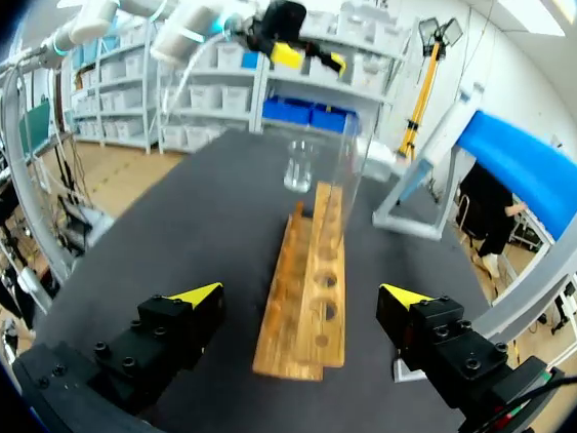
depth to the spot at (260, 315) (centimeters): 22.9
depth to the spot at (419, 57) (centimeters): 147.4
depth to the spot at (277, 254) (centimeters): 30.7
